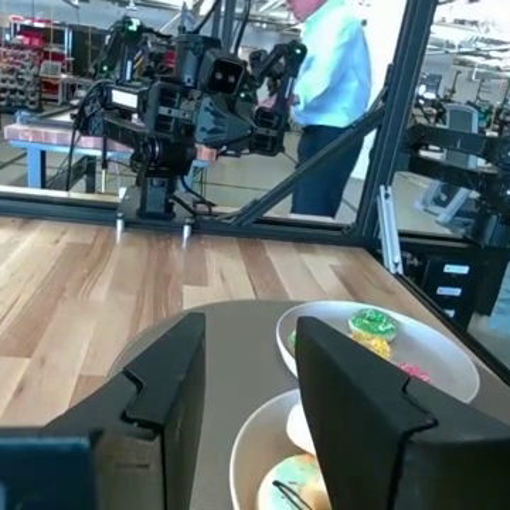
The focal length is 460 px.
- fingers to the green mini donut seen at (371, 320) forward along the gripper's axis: 0.346 m.
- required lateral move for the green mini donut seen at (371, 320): Right.
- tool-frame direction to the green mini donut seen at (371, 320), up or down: Down.
